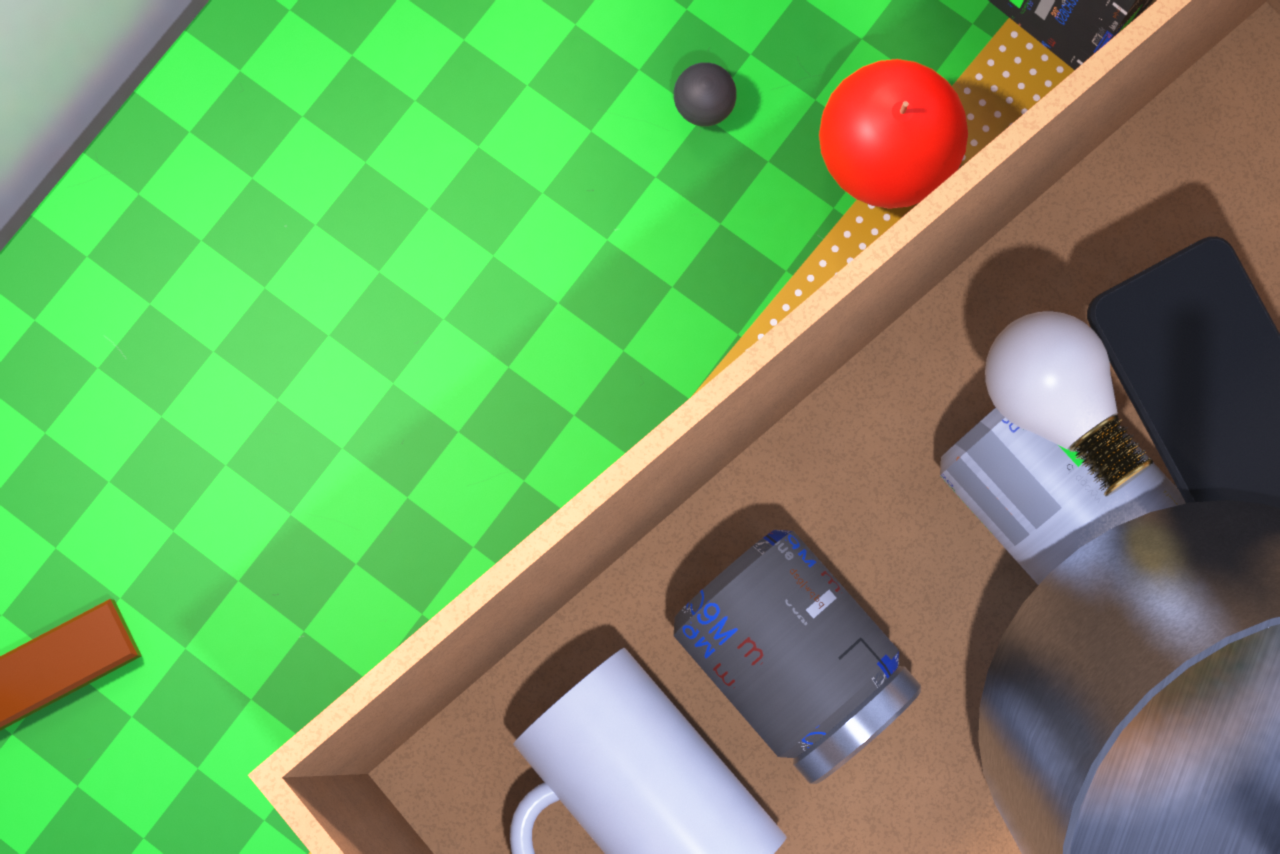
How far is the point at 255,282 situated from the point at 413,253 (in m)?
0.08

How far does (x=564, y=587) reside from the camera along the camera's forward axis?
83.1 cm

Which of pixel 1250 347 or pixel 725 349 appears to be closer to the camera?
pixel 1250 347

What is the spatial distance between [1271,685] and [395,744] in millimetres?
392

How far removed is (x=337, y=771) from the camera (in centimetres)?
78.2

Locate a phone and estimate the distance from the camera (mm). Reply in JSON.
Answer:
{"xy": [1200, 370], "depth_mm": 827}

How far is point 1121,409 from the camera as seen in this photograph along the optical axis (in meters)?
0.91

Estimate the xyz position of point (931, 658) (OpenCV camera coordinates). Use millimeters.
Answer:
(137, 109, 892)

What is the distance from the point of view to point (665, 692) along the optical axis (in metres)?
0.89

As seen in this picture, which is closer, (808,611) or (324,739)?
(324,739)

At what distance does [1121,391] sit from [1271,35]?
0.20m

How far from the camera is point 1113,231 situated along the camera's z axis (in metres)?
0.93

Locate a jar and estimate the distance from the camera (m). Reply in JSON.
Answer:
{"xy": [796, 655], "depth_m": 0.821}

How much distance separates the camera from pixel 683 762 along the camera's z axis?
0.82 metres

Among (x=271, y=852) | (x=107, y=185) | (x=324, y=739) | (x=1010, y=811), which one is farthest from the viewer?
(x=107, y=185)

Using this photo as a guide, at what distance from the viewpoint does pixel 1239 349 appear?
32.64 inches

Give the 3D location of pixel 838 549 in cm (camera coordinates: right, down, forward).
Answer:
(9.5, 5.8, 90.1)

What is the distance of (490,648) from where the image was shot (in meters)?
0.82

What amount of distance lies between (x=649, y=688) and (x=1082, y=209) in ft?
1.05
